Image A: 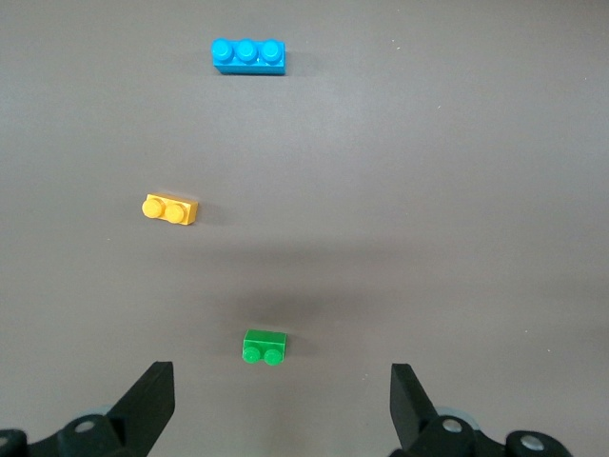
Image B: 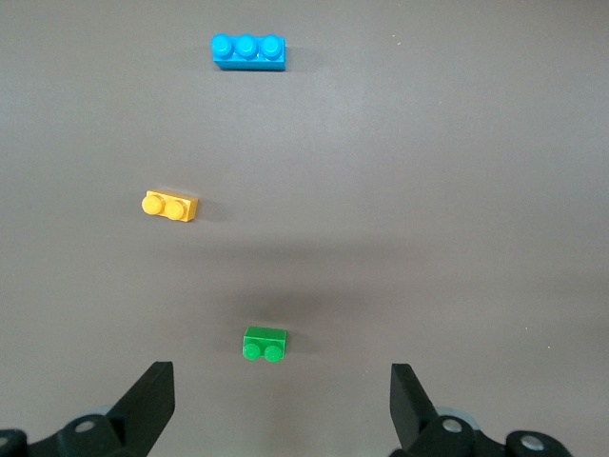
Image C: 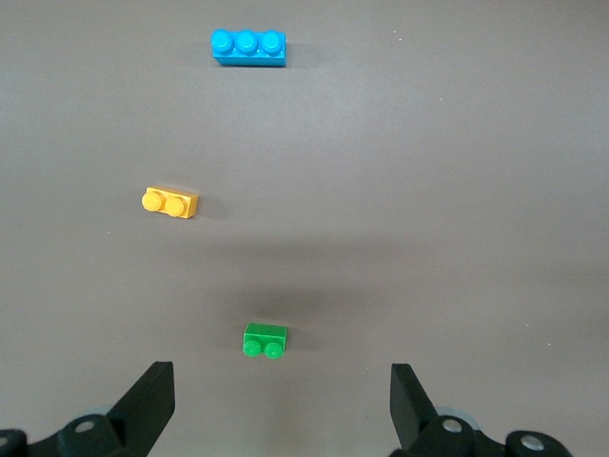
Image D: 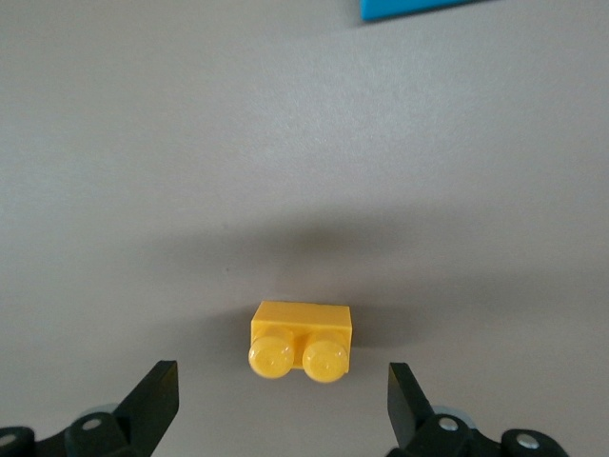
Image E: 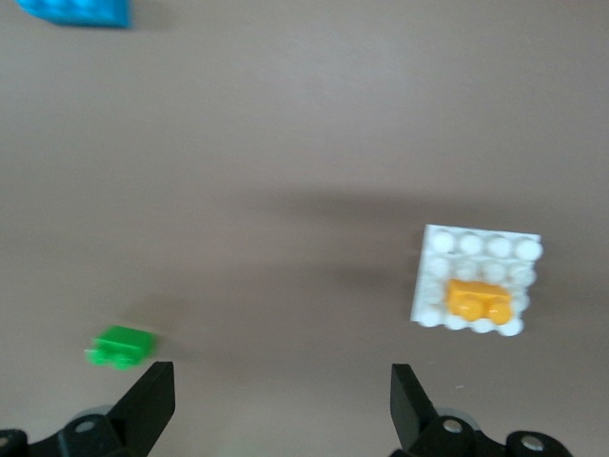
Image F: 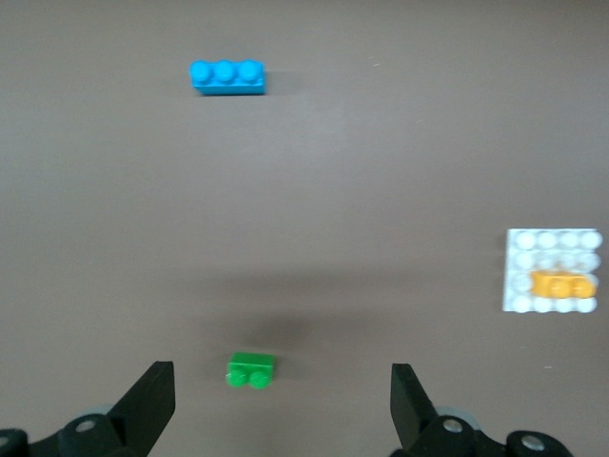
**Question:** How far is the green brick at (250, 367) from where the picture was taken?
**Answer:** Depth: 535 millimetres.

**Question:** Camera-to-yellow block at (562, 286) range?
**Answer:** 512 millimetres from the camera.

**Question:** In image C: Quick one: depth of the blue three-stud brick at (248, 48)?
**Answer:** Roughly 469 millimetres from the viewpoint.

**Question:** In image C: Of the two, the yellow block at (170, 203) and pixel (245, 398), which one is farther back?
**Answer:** Looks like pixel (245, 398).

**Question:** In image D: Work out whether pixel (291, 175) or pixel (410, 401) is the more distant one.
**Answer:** Pixel (291, 175) is farther.

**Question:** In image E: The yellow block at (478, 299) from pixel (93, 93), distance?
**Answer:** My estimate is 511 millimetres.

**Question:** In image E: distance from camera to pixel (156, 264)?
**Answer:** The camera is 496 millimetres from pixel (156, 264).

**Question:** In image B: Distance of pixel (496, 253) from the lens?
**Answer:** It's roughly 572 millimetres from the lens.

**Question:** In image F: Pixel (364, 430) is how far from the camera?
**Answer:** I'd estimate 592 millimetres.

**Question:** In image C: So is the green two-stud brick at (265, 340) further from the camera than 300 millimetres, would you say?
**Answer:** Yes

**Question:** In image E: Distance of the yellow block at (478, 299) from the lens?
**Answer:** The camera is 412 millimetres from the yellow block at (478, 299).

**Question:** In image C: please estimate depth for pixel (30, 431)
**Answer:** Somewhere near 630 millimetres.

